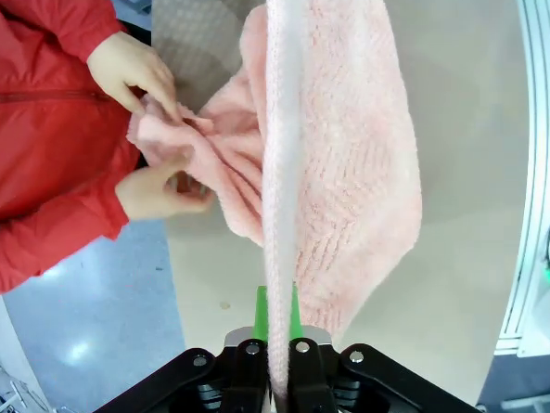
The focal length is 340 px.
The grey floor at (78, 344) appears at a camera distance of 213.0 centimeters.
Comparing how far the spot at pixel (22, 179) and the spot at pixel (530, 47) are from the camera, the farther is the spot at pixel (530, 47).
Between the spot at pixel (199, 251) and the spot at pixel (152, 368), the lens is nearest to the spot at pixel (199, 251).
